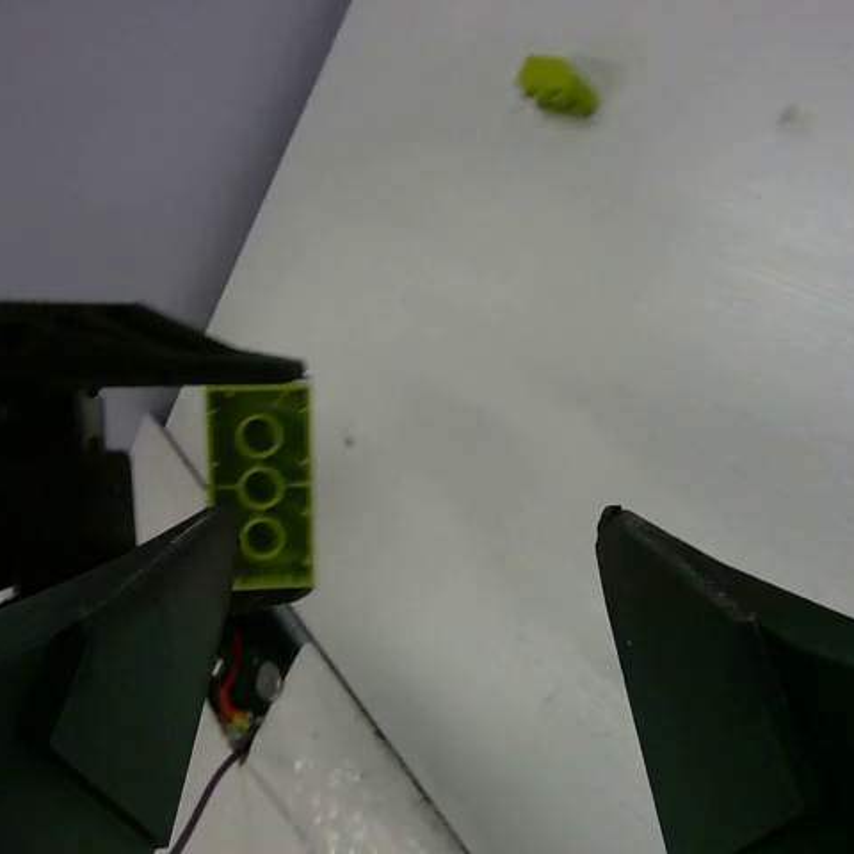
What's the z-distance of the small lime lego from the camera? approximately 43.1 centimetres
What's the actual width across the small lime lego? approximately 3.5 centimetres
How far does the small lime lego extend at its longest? approximately 5.2 centimetres
